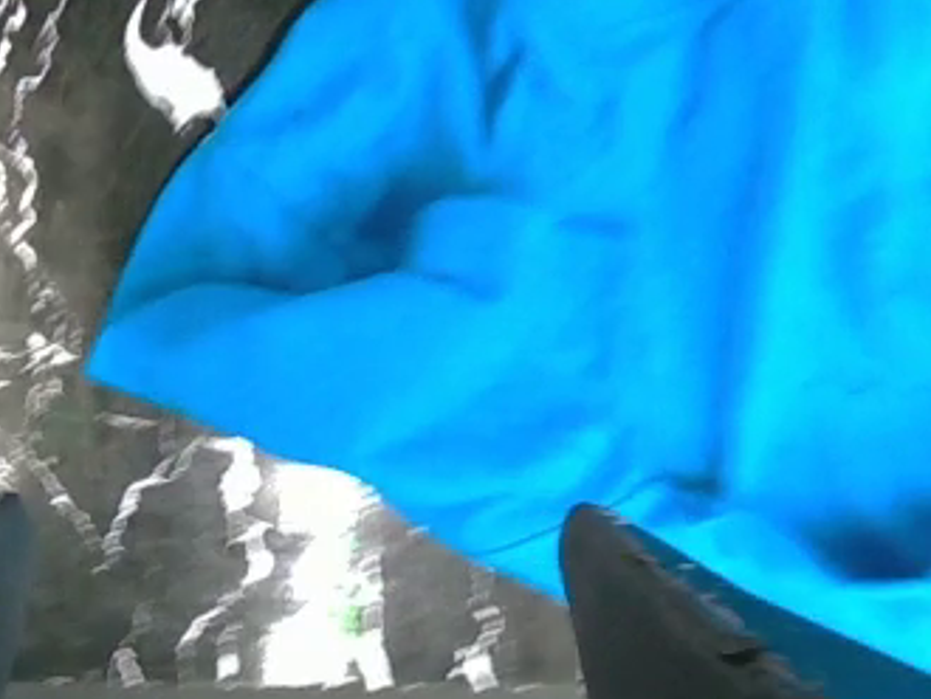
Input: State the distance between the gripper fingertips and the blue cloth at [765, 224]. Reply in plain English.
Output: It's 23.0 centimetres.
